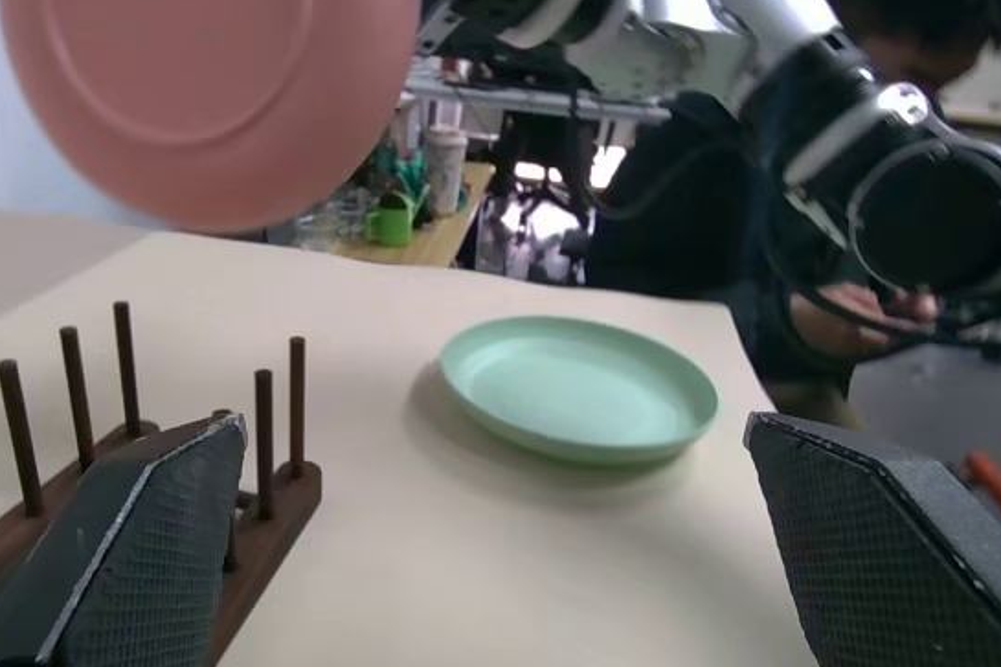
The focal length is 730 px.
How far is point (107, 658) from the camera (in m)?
0.063
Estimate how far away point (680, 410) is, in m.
0.496
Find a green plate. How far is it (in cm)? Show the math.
Pixel: (586, 392)
Endpoints: (441, 356), (709, 423)
Size in the image = √((709 - 441)² + (423 - 356)²) = 276 px
True size ≈ 18.4 cm
Depth = focal length · true size / size in the image = 730 · 18.4 / 276 = 48.7 cm
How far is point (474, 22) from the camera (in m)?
0.328
